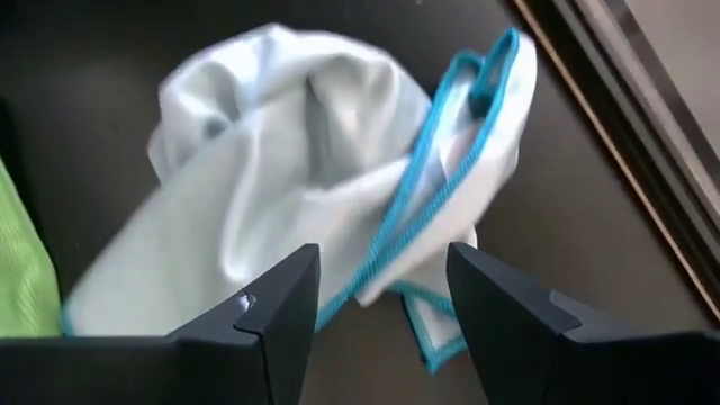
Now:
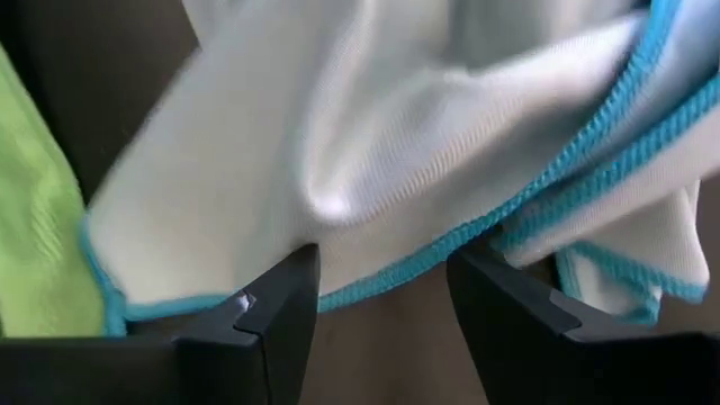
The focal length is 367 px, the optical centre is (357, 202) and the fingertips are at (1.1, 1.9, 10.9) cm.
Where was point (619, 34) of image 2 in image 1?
[400, 165]
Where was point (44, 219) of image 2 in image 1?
[26, 299]
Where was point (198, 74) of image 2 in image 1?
[157, 202]
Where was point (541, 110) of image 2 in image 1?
[362, 208]
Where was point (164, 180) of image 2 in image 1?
[128, 267]
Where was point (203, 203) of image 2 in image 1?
[157, 281]
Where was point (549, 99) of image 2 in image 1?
[366, 202]
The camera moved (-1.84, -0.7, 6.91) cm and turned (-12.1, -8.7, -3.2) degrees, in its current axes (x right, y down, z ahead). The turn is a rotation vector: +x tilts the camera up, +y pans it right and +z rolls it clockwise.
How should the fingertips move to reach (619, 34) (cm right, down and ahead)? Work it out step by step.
Same point in image 1: (400, 165)
Lens distortion: small
With the camera's turn undone = (400, 165) rotated by (12.1, 8.7, 3.2) degrees = (466, 86)
Disparity in x = 466 − 619 = -153 px
Pixels from centre = 466 − 357 = 109 px
Depth = (focal length × move right − pixels from centre × move ahead) / disparity = (367 × (-1.84) − 109 × 6.91) / (-153) = (-675.28 − 753.19) / (-153) = -1428.47 / (-153) = 9.3 cm
Right of the camera ≈ 6.8 cm
Down from the camera ≈ -4.4 cm
Offset = (right, down, depth) − fingertips = (6.8, -4.4, 9.3) − (1.1, 1.9, 10.9) = (5.7, -6.3, -1.6) cm
Between the fingers? no
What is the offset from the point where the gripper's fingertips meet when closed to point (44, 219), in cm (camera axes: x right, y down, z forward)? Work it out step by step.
Same point in image 1: (26, 299)
Lens distortion: small
With the camera's turn undone = (26, 299) rotated by (12.1, 8.7, 3.2) degrees = (120, 199)
Disparity in x = 120 − 44 = 76 px
Pixels from centre = 120 − 357 = -237 px
Depth = (focal length × move right − pixels from centre × move ahead) / disparity = (367 × (-1.84) − (-237) × 6.91) / 76 = (-675.28 − (-1637.67)) / 76 = 962.39 / 76 = 12.7 cm
Right of the camera ≈ -11.0 cm
Down from the camera ≈ 0.6 cm
Offset = (right, down, depth) − fingertips = (-11.0, 0.6, 12.7) − (1.1, 1.9, 10.9) = (-12.1, -1.3, 1.8) cm
Between the fingers? no
